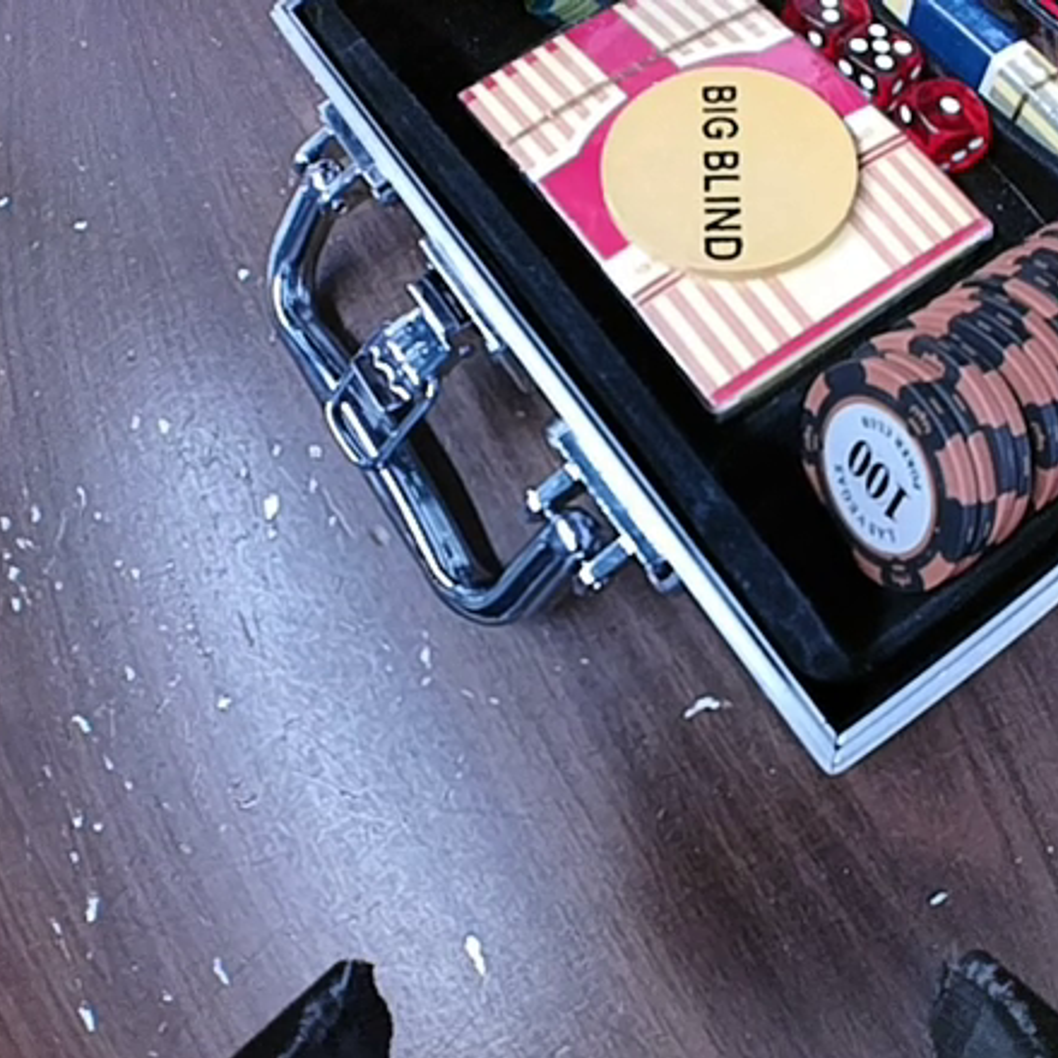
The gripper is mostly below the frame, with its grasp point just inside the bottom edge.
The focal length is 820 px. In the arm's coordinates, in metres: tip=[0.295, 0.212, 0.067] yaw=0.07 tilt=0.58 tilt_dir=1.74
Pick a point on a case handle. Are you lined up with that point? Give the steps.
Case handle: pixel (378, 390)
Going straight down, the gripper lands at: (682, 905)
Error right in the picture ≈ -0.053 m
Error up in the picture ≈ 0.097 m
Picture right, in the arm's axes = (cos(yaw), sin(yaw)) = (cos(0.07), sin(0.07)) = (0.998, 0.070)
Picture up, in the arm's axes = (-sin(yaw), cos(yaw)) = (-0.070, 0.998)
Move = error right × picture right + error up × picture up = -0.053 × (0.998, 0.070) + 0.097 × (-0.070, 0.998) = (-0.060, 0.093) m
New position = tip + move = (0.295, 0.212) + (-0.060, 0.093) = (0.235, 0.305) m
Distance to move = √((-0.060)² + 0.093²) = 0.111 m
Lined up (within 0.02 m)? 0.111 ≥ 0.02, so no
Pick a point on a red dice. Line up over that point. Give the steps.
Red dice: pixel (943, 114)
Going straight down, the gripper lands at: (682, 905)
Error right in the picture ≈ 0.061 m
Error up in the picture ≈ 0.155 m
Picture right, in the arm's axes = (cos(yaw), sin(yaw)) = (cos(0.07), sin(0.07)) = (0.998, 0.070)
Picture up, in the arm's axes = (-sin(yaw), cos(yaw)) = (-0.070, 0.998)
Move = error right × picture right + error up × picture up = 0.061 × (0.998, 0.070) + 0.155 × (-0.070, 0.998) = (0.050, 0.159) m
New position = tip + move = (0.295, 0.212) + (0.050, 0.159) = (0.345, 0.371) m
Distance to move = √(0.050² + 0.159²) = 0.167 m
Lined up before the move (within 0.02 m)? 0.167 ≥ 0.02, so no
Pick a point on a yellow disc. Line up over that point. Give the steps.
Yellow disc: pixel (729, 169)
Going straight down, the gripper lands at: (682, 905)
Error right in the picture ≈ 0.014 m
Error up in the picture ≈ 0.132 m
Picture right, in the arm's axes = (cos(yaw), sin(yaw)) = (cos(0.07), sin(0.07)) = (0.998, 0.070)
Picture up, in the arm's axes = (-sin(yaw), cos(yaw)) = (-0.070, 0.998)
Move = error right × picture right + error up × picture up = 0.014 × (0.998, 0.070) + 0.132 × (-0.070, 0.998) = (0.005, 0.133) m
New position = tip + move = (0.295, 0.212) + (0.005, 0.133) = (0.300, 0.345) m
Distance to move = √(0.005² + 0.133²) = 0.133 m
Lined up before the move (within 0.02 m)? 0.133 ≥ 0.02, so no
